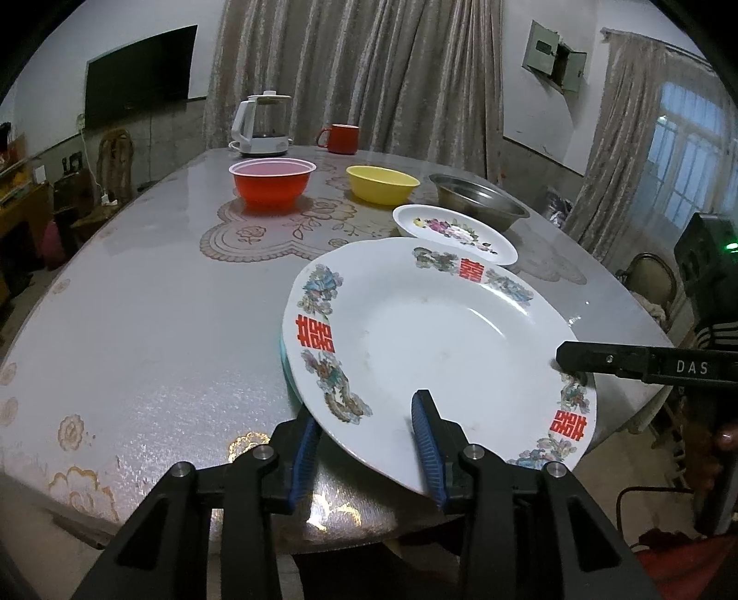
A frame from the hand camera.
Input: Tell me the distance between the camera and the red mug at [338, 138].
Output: Roughly 68 cm from the viewpoint.
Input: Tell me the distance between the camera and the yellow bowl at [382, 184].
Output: Roughly 37 cm from the viewpoint.
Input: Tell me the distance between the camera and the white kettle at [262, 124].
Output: Roughly 145 cm from the viewpoint.
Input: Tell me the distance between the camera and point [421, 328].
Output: Roughly 19 cm from the viewpoint.
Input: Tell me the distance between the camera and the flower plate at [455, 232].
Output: Roughly 36 cm from the viewpoint.
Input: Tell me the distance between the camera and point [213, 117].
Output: Roughly 131 cm from the viewpoint.
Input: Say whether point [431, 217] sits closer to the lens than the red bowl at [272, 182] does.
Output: No
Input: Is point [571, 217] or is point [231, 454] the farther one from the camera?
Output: point [571, 217]
